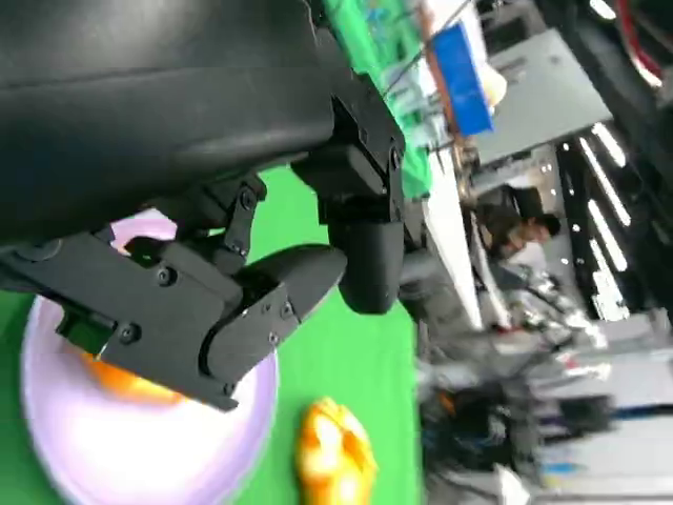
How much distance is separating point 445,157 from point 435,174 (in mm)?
298

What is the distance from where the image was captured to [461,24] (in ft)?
2.848

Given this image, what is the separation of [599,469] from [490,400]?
2.904 feet

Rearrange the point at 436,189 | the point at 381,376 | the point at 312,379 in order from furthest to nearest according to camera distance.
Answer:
the point at 436,189, the point at 381,376, the point at 312,379

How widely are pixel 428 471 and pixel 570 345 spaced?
1.205m

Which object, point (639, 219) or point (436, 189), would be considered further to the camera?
point (639, 219)

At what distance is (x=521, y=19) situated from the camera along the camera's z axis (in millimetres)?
5486

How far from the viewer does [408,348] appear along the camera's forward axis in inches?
31.12

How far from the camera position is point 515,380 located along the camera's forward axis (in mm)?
2486

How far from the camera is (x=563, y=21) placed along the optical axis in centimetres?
519.3

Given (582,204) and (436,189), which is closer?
(436,189)

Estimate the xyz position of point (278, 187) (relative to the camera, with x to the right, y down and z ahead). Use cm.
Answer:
(-7.7, -8.0, 50.0)

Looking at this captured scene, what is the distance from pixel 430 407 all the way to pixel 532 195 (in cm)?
176.6

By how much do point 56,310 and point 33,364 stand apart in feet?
0.105

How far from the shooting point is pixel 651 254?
16.289 ft

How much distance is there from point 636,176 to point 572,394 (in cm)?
356.7

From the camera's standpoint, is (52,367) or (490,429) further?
(490,429)

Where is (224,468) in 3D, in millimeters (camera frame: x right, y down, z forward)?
(-84, 153, 293)

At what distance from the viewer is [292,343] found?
0.436 metres

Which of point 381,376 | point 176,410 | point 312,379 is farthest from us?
point 381,376

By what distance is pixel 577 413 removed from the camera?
9.068ft

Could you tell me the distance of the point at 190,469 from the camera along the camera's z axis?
273mm

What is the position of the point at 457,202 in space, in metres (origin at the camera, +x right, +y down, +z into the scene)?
(0.481, -0.216, 1.724)
